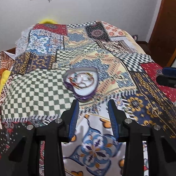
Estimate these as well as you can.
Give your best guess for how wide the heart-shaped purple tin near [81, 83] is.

9.0 centimeters

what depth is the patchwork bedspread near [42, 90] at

25.5 centimeters

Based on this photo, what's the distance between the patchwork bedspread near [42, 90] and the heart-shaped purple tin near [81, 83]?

11.8 centimeters

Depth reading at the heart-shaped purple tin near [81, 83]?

25.7 centimeters

